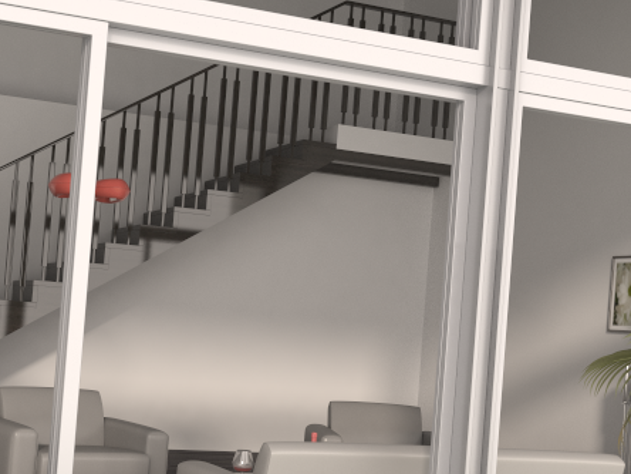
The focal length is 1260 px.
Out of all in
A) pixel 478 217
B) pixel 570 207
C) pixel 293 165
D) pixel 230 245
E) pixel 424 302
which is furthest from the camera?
pixel 424 302

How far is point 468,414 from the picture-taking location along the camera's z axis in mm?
4957

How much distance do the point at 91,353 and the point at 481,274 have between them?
682cm

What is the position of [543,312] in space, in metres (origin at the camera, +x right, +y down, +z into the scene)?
(1.91, 0.63, 10.50)

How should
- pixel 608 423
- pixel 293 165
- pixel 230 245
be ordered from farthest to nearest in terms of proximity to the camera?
1. pixel 230 245
2. pixel 293 165
3. pixel 608 423

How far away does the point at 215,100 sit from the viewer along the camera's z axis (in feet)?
42.0

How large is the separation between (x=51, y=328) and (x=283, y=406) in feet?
7.57

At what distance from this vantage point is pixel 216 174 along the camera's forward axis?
10.7 m

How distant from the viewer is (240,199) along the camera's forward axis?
10758 millimetres

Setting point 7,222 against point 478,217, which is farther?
point 7,222

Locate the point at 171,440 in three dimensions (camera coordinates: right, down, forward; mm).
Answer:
(-1317, 1857, 11456)

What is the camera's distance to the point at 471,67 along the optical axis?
5.05 metres

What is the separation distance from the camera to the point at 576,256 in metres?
10.1

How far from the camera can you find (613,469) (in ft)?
19.1

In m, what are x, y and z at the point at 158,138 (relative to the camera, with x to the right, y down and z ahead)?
(-1.30, -0.81, 10.51)

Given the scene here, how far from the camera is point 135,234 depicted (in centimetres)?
1052

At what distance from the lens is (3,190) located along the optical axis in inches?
432

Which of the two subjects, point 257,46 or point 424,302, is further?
point 424,302

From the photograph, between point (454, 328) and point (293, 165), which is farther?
point (293, 165)

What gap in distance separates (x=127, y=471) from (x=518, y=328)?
472cm

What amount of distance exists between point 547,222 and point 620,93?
17.4 ft

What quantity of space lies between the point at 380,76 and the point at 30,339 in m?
6.79

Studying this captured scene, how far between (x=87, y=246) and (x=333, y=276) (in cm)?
775
